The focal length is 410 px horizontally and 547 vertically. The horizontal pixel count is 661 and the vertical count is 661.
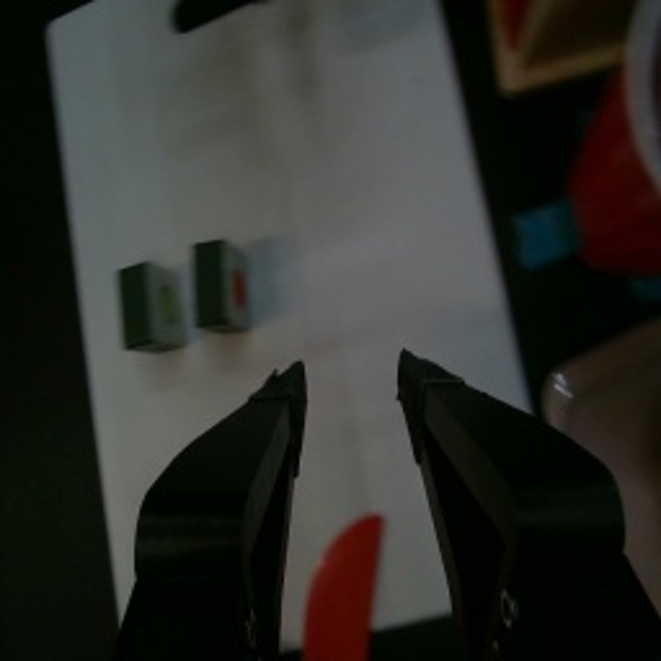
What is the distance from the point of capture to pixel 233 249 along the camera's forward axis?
0.814ft

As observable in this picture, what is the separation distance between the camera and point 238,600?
0.230ft

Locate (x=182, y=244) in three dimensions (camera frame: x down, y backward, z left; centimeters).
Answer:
(-4.4, -27.1, 10.2)

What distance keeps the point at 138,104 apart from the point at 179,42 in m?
0.04

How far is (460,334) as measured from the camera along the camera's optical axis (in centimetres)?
23.7

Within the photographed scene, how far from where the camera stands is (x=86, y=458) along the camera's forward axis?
0.27 metres

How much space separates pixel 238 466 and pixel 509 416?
0.06 m

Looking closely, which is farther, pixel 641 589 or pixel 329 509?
pixel 329 509

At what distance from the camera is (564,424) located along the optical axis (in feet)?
0.73

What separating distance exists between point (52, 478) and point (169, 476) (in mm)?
259

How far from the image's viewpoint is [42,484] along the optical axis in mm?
276

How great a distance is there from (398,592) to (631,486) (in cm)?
13.4

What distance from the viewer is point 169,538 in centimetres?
7.0

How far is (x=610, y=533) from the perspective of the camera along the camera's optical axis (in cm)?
7.1

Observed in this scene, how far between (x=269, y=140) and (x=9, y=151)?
0.21m

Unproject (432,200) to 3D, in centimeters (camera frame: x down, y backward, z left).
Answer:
(-6.0, -24.4, -6.0)

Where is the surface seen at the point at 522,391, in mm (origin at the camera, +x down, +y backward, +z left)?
(25, -228, -108)

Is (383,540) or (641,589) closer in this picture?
(641,589)

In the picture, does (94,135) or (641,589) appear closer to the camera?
(641,589)

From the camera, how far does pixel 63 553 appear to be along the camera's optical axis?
269 mm

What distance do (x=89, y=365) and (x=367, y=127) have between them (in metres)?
0.22
